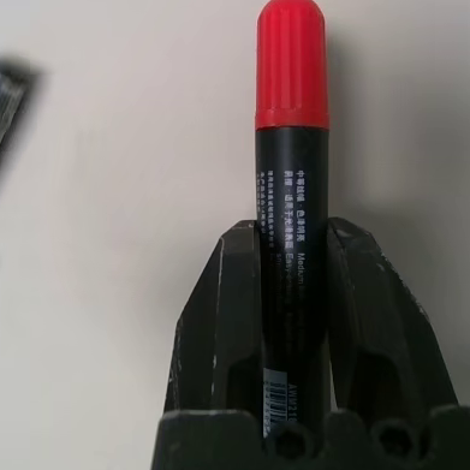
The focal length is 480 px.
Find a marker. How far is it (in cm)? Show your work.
Location: (291, 97)
Opposite edges: (257, 214), (327, 214)
Span in pixels = 327 - 257 = 70 px
Actual span ≈ 1.7 cm
Distance = focal length · actual span / span in pixels = 480 · 1.7 / 70 = 11.7 cm
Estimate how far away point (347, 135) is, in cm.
14.6
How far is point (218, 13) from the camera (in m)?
0.140
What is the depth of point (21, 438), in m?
0.139
